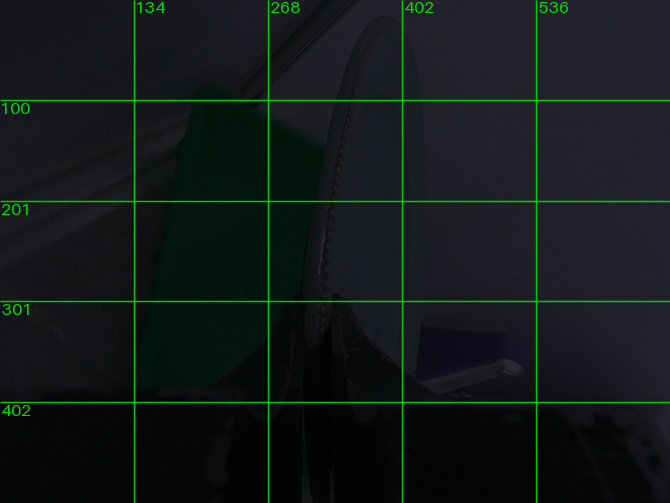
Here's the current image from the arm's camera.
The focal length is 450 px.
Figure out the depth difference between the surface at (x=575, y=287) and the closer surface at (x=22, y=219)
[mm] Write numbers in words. one hundred thirty-seven millimetres
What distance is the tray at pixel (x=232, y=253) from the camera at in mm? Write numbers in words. four hundred eighty-eight millimetres
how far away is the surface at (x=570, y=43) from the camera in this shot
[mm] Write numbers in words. four hundred two millimetres
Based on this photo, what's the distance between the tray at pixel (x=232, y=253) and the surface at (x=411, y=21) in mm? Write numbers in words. three hundred four millimetres
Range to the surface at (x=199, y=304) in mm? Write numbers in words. four hundred forty-four millimetres
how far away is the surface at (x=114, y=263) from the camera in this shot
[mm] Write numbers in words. four hundred five millimetres
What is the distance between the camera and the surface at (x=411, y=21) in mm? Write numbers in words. four hundred fifty-nine millimetres
